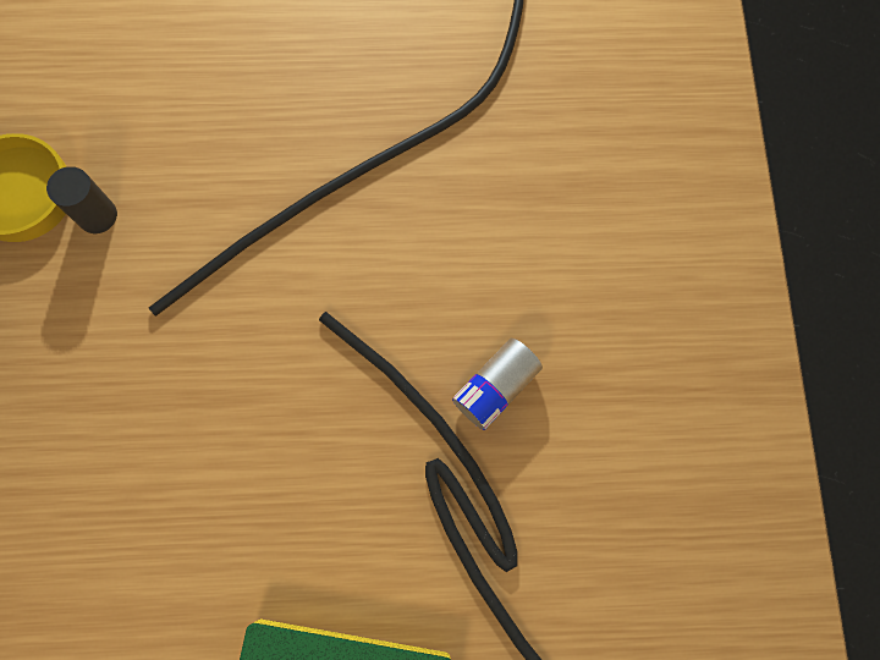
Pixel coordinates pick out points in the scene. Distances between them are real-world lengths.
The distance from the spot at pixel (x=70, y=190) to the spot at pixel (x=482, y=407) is 0.265 m.
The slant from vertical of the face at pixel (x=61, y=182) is 90 deg.
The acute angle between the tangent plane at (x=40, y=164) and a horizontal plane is 0 deg.
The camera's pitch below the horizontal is 75 deg.
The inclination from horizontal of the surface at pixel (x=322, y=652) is 0 deg.
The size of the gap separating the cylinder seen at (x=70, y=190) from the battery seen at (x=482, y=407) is 0.237 m.
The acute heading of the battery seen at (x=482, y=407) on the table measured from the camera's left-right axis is 46 deg.
